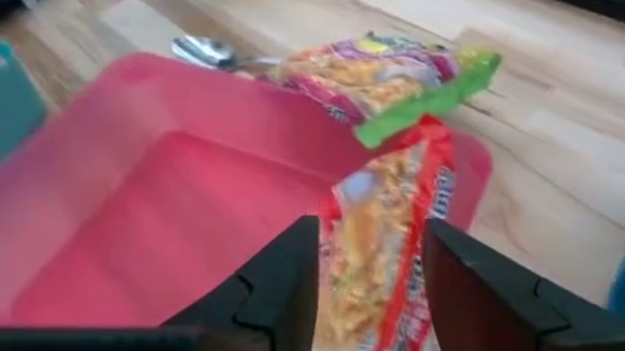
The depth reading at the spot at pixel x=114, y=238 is 31cm.
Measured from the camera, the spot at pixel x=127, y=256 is 30cm away.
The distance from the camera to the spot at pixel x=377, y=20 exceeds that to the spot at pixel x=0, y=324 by 12cm.
